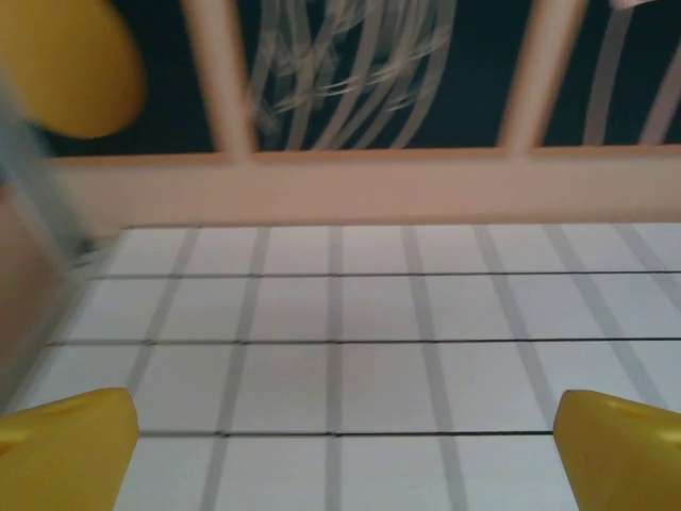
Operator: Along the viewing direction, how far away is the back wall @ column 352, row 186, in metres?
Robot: The camera is 0.560 metres from the back wall @ column 352, row 186.
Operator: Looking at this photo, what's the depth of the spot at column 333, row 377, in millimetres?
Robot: 415 millimetres.
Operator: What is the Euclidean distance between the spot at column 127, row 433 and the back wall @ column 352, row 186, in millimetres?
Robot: roughly 489 millimetres
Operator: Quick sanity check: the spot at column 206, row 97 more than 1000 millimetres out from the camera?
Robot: nope
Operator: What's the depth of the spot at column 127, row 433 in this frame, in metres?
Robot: Looks like 0.094 metres.
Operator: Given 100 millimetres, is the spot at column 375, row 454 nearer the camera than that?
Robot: nope
